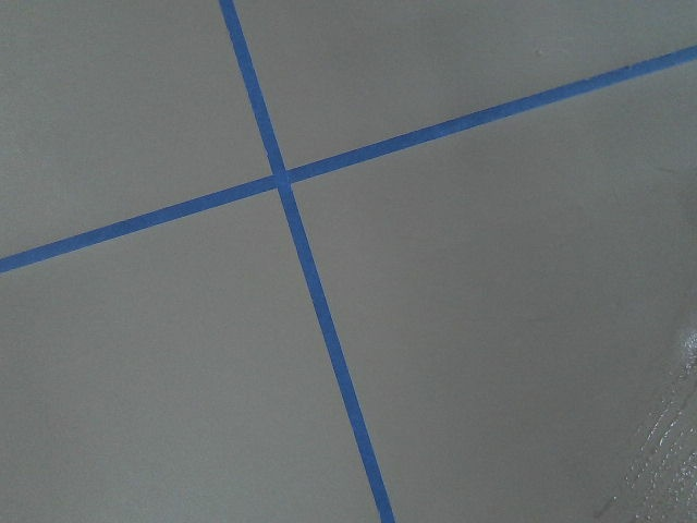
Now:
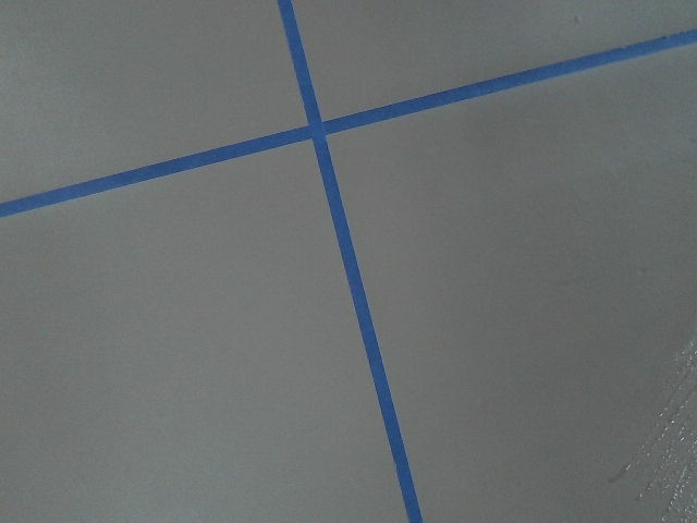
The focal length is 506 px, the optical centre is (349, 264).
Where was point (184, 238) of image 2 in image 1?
[153, 295]
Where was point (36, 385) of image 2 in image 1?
[11, 452]
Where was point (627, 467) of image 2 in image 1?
[612, 501]
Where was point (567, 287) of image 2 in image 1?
[543, 323]
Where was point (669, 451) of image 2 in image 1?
[653, 482]
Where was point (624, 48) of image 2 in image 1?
[588, 80]
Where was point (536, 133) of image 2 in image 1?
[503, 171]
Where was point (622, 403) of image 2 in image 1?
[604, 437]
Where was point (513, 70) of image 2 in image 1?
[477, 108]
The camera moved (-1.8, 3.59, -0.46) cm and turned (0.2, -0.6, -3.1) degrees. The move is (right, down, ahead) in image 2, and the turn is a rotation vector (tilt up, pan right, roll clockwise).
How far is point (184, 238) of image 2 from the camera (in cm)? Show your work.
Same point in image 1: (153, 295)
Lens distortion: small
Corrected for the turn = (153, 295) rotated by (-0.2, 0.6, 3.1) degrees = (158, 286)
Disparity in y = 286 − 238 = 48 px
Pixels from centre = 286 − 264 = 22 px
Depth = (focal length × move down − pixels from centre × move ahead) / disparity = (506 × 3.59 − 22 × (-0.46)) / 48 = (1816.54 − (-10.12)) / 48 = 1826.66 / 48 = 38.1 cm
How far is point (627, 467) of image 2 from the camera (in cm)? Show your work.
Same point in image 1: (612, 501)
Lens distortion: small
Corrected for the turn = (612, 501) rotated by (-0.2, 0.6, 3.1) degrees = (606, 519)
Disparity in y = 519 − 467 = 52 px
Pixels from centre = 519 − 264 = 255 px
Depth = (focal length × move down − pixels from centre × move ahead) / disparity = (506 × 3.59 − 255 × (-0.46)) / 52 = (1816.54 − (-117.3)) / 52 = 1933.84 / 52 = 37.2 cm
